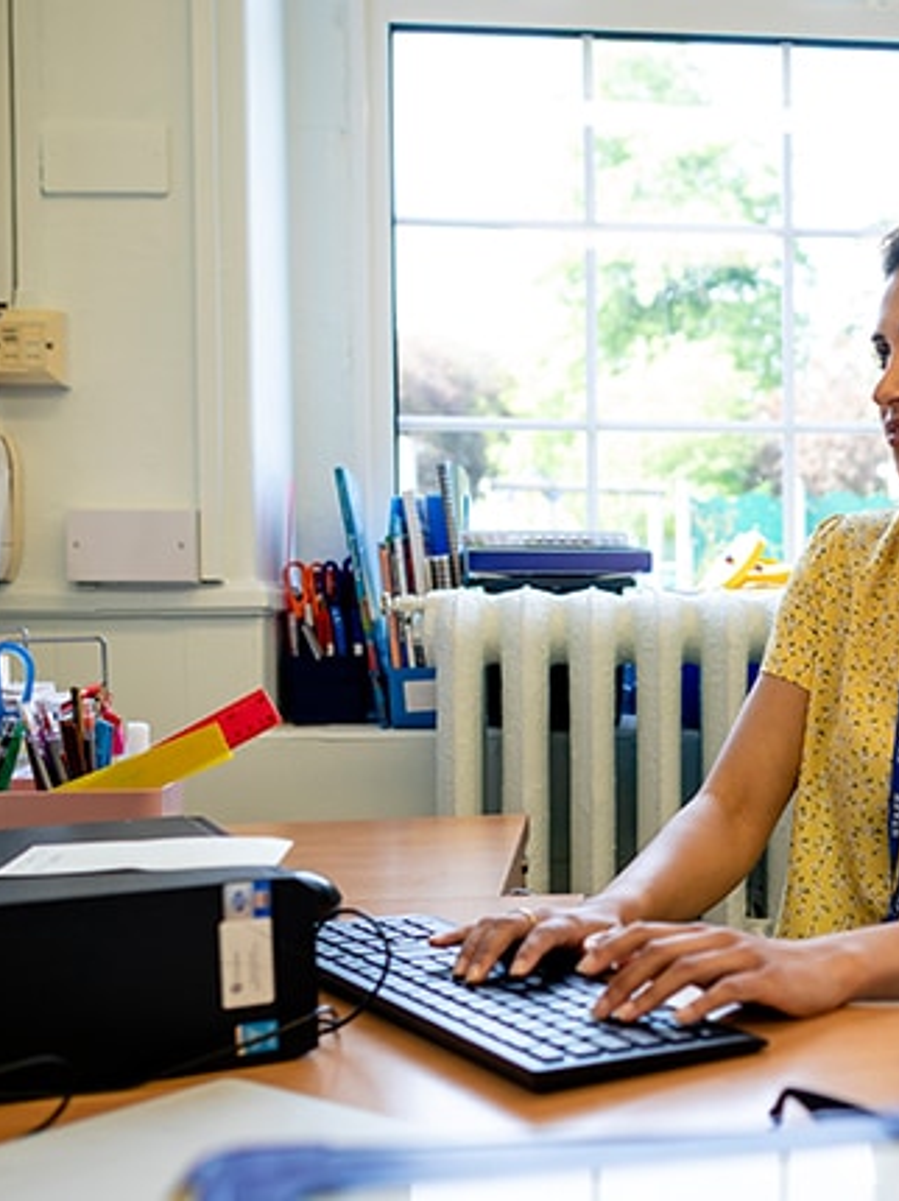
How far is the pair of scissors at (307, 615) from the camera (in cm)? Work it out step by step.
Edges: (298, 559), (313, 659)
True span across the line of sight ≈ 14.7 cm
Span in the image = √((313 - 298)² + (659 - 559)²) = 101 px
Focal length ≈ 1450 px
Depth = focal length · true span / span in the image = 1450 · 14.7 / 101 = 211.0 cm
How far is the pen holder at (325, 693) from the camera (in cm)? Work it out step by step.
Edges: (276, 688), (373, 688)
True span across the line of sight ≈ 14.1 cm
Span in the image = 373 - 276 = 97 px
Depth = focal length · true span / span in the image = 1450 · 14.1 / 97 = 210.8 cm
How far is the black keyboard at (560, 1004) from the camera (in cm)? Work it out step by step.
Edges: (337, 916), (733, 1057)
True span across the line of sight ≈ 23.4 cm
Span in the image = √((733 - 337)² + (1057 - 916)²) = 420 px
Depth = focal length · true span / span in the image = 1450 · 23.4 / 420 = 80.8 cm
